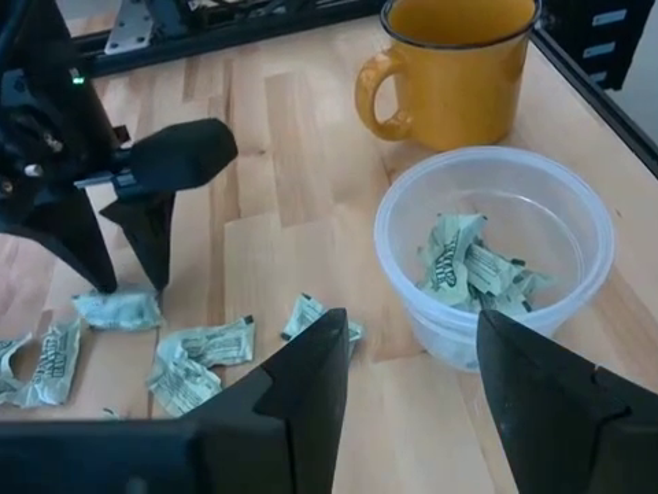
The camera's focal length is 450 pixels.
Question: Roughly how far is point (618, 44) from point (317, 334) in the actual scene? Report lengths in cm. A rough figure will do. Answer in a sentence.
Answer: Measured in 3D, the distance from point (618, 44) to point (317, 334) is 69 cm.

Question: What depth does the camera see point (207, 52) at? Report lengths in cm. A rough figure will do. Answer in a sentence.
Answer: Measured from the camera, point (207, 52) is 52 cm away.

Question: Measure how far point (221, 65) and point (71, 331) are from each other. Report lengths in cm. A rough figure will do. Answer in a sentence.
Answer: The distance separating point (221, 65) and point (71, 331) is roughly 33 cm.

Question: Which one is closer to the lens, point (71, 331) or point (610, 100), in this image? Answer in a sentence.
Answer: Of point (71, 331) and point (610, 100), nearest the camera position is point (71, 331).

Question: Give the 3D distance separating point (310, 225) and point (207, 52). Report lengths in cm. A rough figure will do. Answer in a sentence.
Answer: The straight-line distance between point (310, 225) and point (207, 52) is 31 cm.

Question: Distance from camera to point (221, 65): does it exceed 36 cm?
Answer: Yes.

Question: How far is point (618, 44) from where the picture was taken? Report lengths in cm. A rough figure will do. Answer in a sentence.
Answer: The z-distance from the camera to point (618, 44) is 57 cm.

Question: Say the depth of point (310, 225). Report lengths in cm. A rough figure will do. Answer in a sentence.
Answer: Looking through the camera, point (310, 225) is about 33 cm away.

